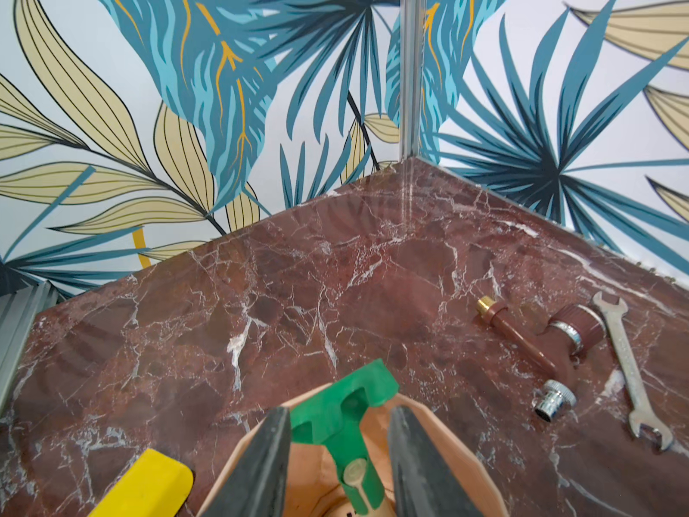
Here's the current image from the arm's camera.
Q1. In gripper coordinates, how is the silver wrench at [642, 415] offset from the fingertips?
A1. right: 24.6 centimeters / down: 12.7 centimeters / forward: 9.6 centimeters

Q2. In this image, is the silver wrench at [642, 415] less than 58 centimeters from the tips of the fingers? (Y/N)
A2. Y

